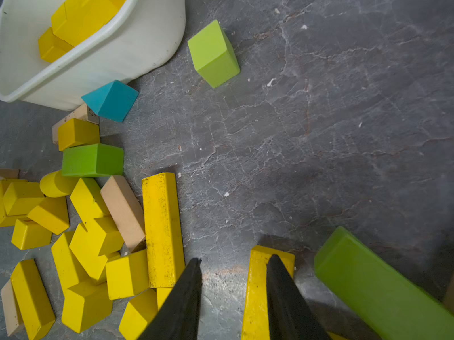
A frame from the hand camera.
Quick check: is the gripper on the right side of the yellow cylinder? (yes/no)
yes
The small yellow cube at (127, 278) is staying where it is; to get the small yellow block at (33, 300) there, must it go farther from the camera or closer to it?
closer
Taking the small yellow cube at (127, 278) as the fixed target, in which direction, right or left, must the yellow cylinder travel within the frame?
right
